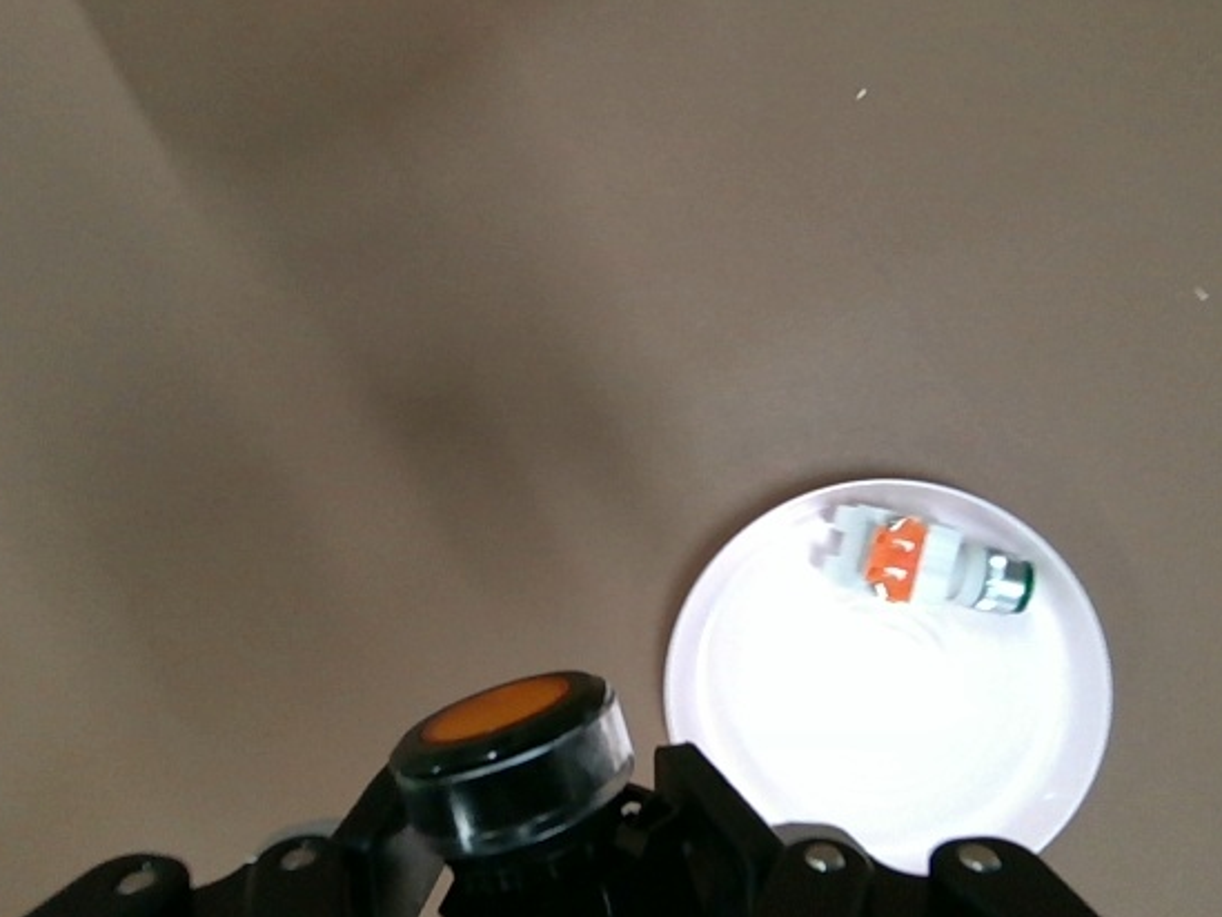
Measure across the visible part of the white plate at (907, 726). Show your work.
Physical span ≈ 18.3 cm
Edges: (690, 593), (1104, 743)
Apparent span = √((1104 - 690)² + (743 - 593)²) = 440 px
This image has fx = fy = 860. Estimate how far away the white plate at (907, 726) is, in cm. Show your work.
Distance from the camera = focal length × physical span / apparent span = 860 × 18.3 / 440 = 35.8 cm
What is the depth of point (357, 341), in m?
0.40
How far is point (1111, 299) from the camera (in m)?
0.36
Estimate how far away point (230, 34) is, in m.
0.40
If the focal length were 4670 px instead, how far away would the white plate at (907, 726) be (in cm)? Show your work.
Distance from the camera = focal length × physical span / apparent span = 4670 × 18.3 / 440 = 194.2 cm
